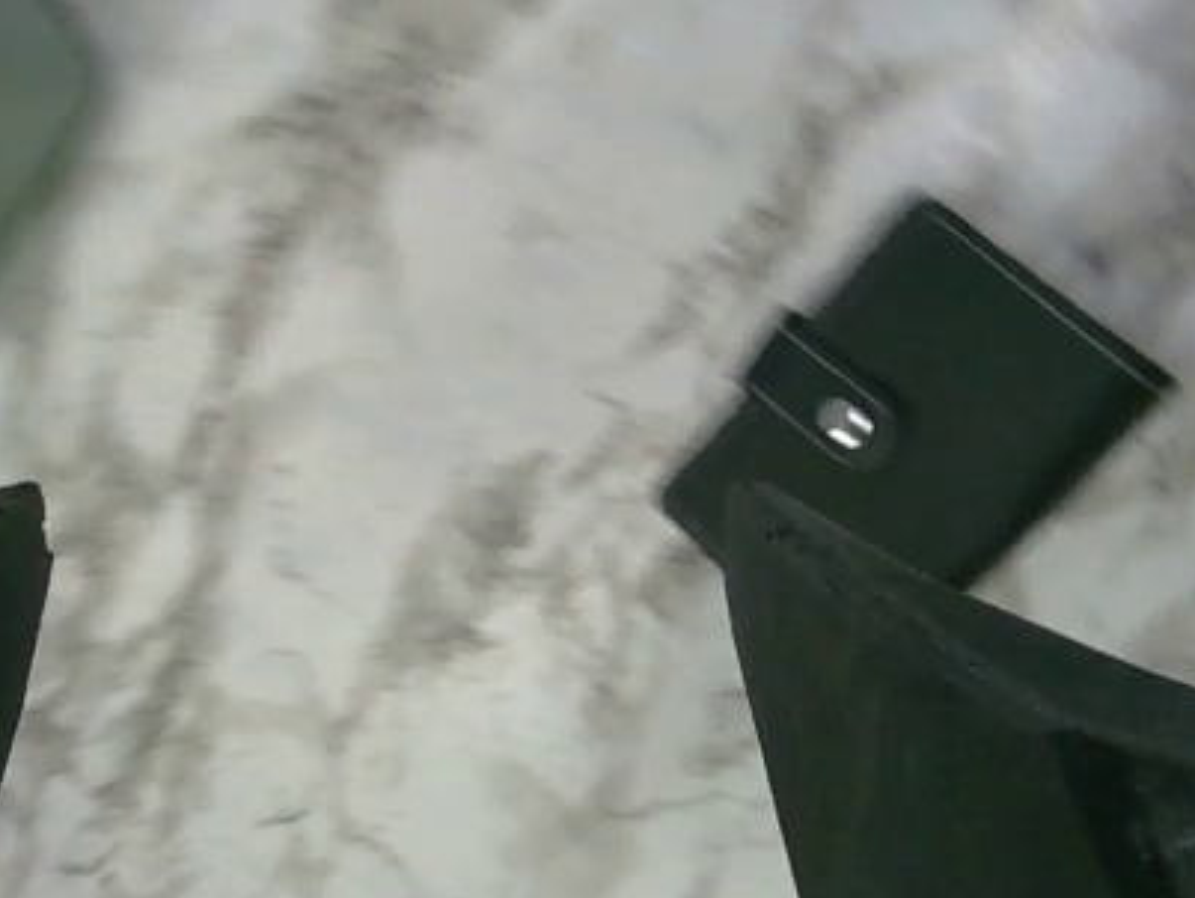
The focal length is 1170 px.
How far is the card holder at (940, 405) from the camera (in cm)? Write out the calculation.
Real size ≈ 7.4 cm
Edges: (788, 314), (1013, 539)
Size in the image = √((1013 - 788)² + (539 - 314)²) = 318 px
Distance from the camera = focal length · real size / size in the image = 1170 · 7.4 / 318 = 27.2 cm
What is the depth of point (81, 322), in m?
0.445
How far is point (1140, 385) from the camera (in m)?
0.254
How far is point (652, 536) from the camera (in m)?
0.337
